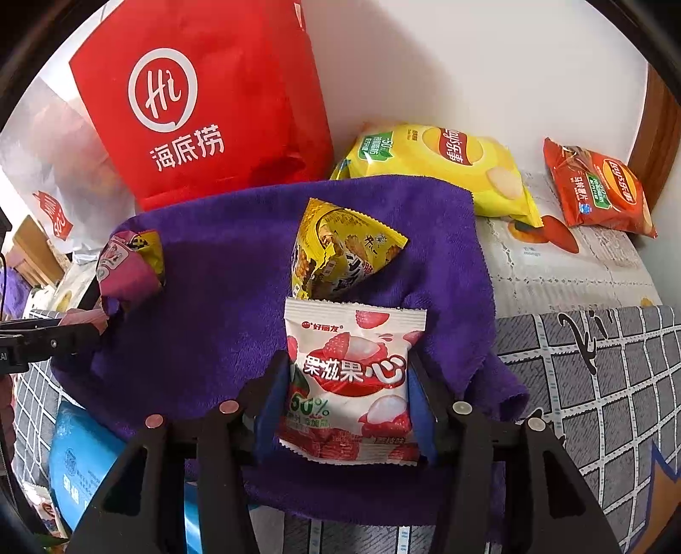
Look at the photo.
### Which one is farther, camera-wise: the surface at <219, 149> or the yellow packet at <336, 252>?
surface at <219, 149>

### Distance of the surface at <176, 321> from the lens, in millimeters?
167

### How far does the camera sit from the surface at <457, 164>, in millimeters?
192

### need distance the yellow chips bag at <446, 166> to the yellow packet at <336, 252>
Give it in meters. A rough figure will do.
0.15

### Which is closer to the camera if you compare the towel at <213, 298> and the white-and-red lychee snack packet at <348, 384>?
white-and-red lychee snack packet

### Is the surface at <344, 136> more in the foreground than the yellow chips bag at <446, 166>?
no

